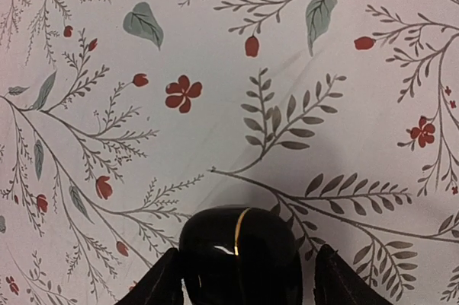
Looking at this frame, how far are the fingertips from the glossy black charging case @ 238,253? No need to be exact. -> The fingertips are 2 cm from the glossy black charging case @ 238,253.
